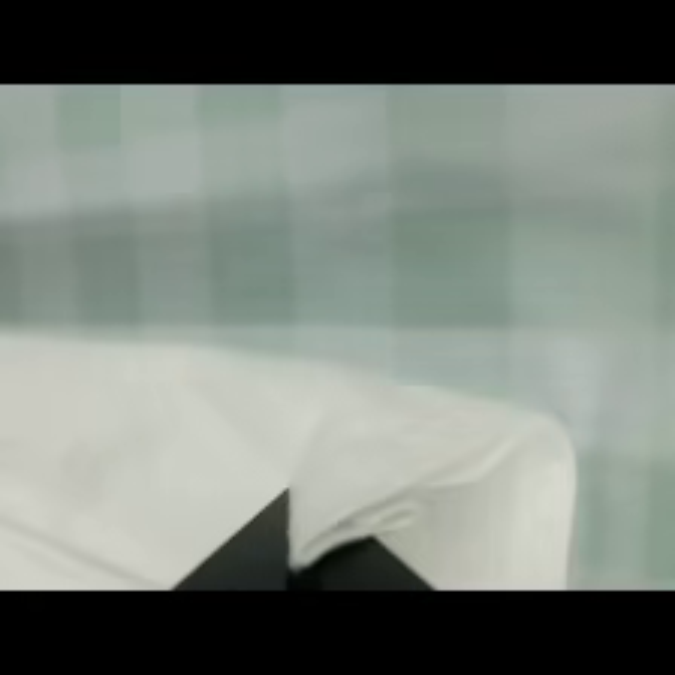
Input: Which is the closer of the two, the surface at (131,287) or the surface at (658,326)?
Output: the surface at (658,326)
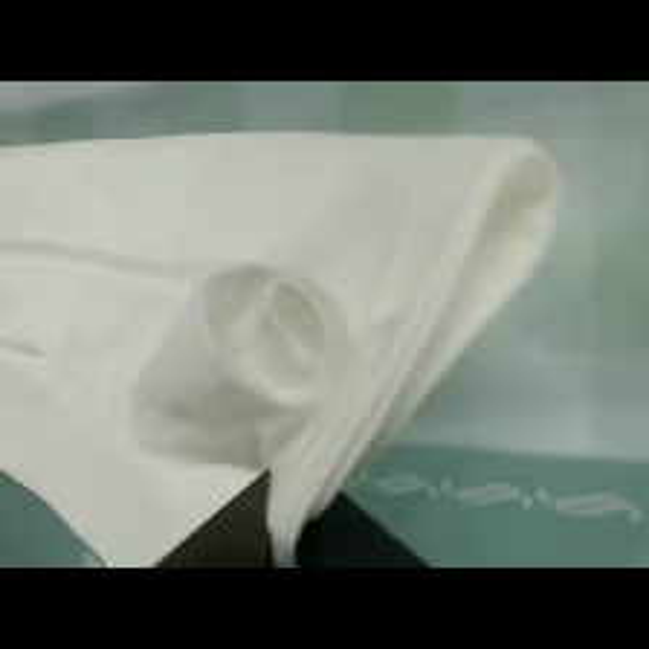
Input: Which is the closer of the two, the surface at (508,117) or the surface at (259,114)?
Output: the surface at (508,117)
